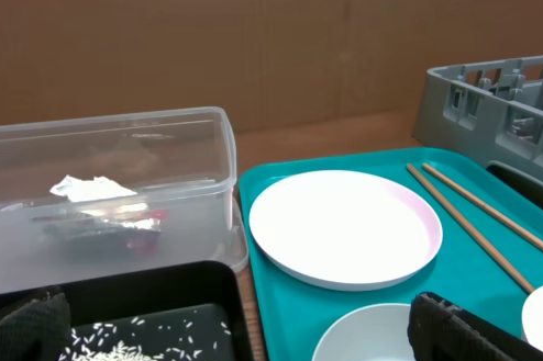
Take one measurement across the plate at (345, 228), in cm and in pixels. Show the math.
Actual size ≈ 18.1 cm
Edges: (251, 230), (441, 230)
Size in pixels = 441 - 251 = 190 px
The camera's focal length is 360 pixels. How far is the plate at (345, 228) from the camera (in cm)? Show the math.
Distance = focal length × actual size / size in pixels = 360 × 18.1 / 190 = 34.3 cm
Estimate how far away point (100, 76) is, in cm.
54.2
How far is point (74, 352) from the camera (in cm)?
27.2
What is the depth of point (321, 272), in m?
0.320
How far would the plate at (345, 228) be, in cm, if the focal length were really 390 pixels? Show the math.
Distance = focal length × actual size / size in pixels = 390 × 18.1 / 190 = 37.2 cm
